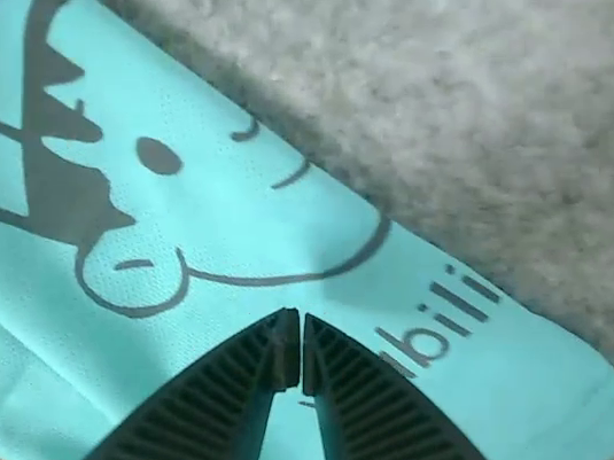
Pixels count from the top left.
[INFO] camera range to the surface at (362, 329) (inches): 5.6
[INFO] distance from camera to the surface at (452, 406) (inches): 5.9
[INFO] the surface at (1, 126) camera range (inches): 5.0
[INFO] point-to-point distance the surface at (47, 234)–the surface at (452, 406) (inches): 4.8
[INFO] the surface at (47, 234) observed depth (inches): 5.5
